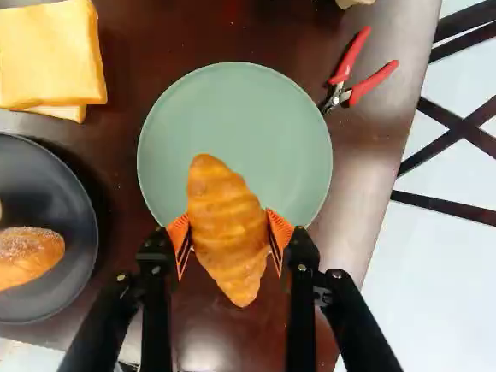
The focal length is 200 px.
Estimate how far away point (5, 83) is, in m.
0.22
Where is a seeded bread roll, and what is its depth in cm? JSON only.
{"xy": [12, 256], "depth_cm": 21.9}
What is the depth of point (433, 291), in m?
1.19
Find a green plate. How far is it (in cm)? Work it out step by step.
Pixel: (238, 112)
Edges: (138, 144), (330, 142)
Size in pixels = sqrt((330 - 138)**2 + (144 - 142)**2) = 192 px
Physical size ~ 25.3 cm
Depth = focal length * physical size / size in pixels = 200 * 25.3 / 192 = 26.4 cm
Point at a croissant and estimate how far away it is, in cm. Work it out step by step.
Pixel: (228, 222)
Edges: (192, 235), (266, 223)
Size in pixels = sqrt((266 - 192)**2 + (235 - 223)**2) = 75 px
Physical size ~ 5.8 cm
Depth = focal length * physical size / size in pixels = 200 * 5.8 / 75 = 15.5 cm
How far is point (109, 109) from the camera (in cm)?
27.0
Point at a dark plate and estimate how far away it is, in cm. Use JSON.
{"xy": [40, 193], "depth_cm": 27.2}
